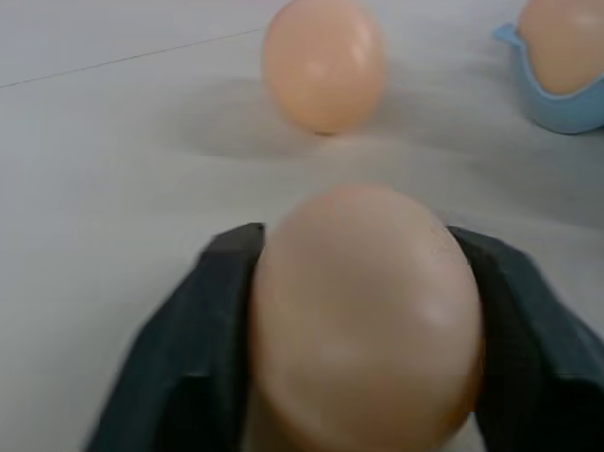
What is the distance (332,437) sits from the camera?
0.066m

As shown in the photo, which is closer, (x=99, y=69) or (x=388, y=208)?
(x=388, y=208)

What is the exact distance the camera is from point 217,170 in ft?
0.450

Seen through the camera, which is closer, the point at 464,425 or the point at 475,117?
the point at 464,425

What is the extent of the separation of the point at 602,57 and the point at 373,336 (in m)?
0.117

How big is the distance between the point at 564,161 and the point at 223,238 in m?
0.115

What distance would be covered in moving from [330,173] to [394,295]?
0.240 ft

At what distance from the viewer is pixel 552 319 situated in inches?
2.54

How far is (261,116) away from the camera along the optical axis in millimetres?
157

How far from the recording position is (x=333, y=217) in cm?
7.7

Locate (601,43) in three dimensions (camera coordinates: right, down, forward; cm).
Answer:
(8.6, -5.3, 12.3)

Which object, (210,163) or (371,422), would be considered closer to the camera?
(371,422)

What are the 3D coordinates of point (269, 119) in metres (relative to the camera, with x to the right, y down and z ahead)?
(-0.012, -0.037, 0.156)

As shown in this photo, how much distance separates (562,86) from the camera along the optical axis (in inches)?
5.28

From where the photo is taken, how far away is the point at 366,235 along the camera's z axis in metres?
0.073

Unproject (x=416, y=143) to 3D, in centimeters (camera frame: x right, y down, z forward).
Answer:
(3.7, -2.7, 14.6)

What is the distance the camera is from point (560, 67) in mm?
131

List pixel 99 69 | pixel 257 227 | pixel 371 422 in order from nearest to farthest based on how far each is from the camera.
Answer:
pixel 371 422
pixel 257 227
pixel 99 69

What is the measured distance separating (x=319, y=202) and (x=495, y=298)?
1.34 inches

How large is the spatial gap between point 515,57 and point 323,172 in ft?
0.248

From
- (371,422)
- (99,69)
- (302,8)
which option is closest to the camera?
(371,422)

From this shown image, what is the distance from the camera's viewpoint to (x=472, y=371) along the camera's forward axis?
6.9 cm
